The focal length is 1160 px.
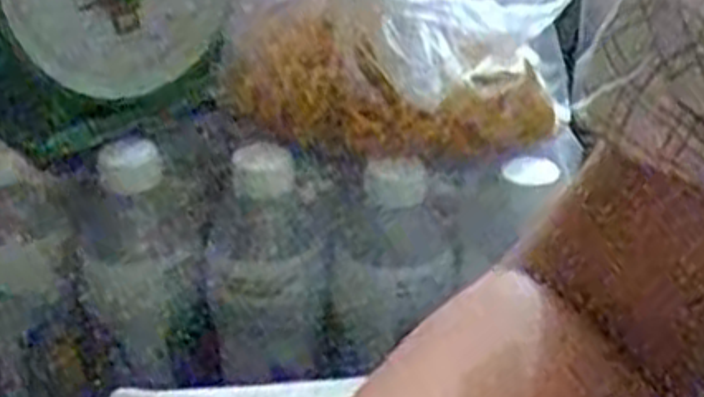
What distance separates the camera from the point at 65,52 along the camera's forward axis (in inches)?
22.56

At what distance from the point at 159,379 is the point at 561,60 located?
0.870 feet

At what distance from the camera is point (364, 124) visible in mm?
557

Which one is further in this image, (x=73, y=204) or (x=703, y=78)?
(x=73, y=204)

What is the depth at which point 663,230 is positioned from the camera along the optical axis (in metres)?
0.310

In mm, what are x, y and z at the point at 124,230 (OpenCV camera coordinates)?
(-111, 16, 575)

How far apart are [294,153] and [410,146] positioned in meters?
0.059

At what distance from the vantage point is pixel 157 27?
58.5 cm

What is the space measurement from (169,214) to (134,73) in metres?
0.074

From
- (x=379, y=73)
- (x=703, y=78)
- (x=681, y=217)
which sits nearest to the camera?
(x=703, y=78)

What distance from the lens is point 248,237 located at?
0.566 metres

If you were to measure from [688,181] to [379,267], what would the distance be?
0.279 metres

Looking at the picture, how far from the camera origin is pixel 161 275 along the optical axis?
0.589m

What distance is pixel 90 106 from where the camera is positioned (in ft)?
1.920

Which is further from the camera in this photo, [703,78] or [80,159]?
[80,159]

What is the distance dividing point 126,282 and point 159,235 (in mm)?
30

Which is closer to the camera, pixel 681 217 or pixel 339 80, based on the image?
pixel 681 217

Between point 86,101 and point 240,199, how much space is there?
9.4cm

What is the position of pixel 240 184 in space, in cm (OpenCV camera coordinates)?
(-5.4, -0.7, 56.6)

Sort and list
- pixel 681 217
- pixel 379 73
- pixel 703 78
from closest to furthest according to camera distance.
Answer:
pixel 703 78 < pixel 681 217 < pixel 379 73

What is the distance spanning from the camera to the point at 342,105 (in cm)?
56.2

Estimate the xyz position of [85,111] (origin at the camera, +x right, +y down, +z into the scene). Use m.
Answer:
(-0.133, -0.043, 0.583)

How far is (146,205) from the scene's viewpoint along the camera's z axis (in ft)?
1.883
